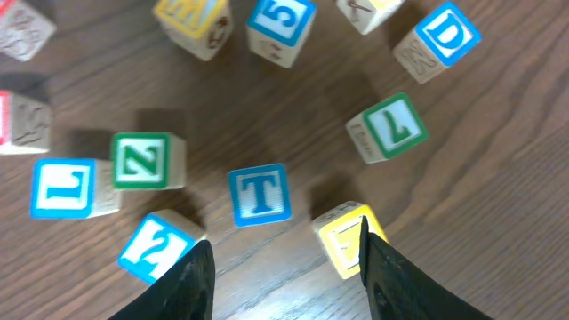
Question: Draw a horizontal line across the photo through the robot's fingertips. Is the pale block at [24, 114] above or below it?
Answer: The pale block at [24, 114] appears above the robot's fingertips in the photo.

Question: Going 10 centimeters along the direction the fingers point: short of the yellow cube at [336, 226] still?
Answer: no

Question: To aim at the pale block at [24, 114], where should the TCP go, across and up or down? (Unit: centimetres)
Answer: About 14.2 centimeters left and 2.8 centimeters up.

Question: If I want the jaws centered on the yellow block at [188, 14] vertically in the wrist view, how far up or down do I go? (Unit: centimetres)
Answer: A correction of 7.8 centimeters up.

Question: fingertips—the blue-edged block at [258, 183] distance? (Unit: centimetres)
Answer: 6.2 centimeters from the fingertips.

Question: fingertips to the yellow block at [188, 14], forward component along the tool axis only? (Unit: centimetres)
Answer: About 10.5 centimeters, forward only.

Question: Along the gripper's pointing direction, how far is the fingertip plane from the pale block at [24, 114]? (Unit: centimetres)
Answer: About 8.1 centimeters.

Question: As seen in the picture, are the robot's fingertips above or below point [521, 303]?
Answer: The robot's fingertips appear above point [521, 303] in the picture.

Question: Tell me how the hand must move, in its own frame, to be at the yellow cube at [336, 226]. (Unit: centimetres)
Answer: It's 2.9 centimeters right, 2.5 centimeters down and 5.2 centimeters forward in the gripper's frame.

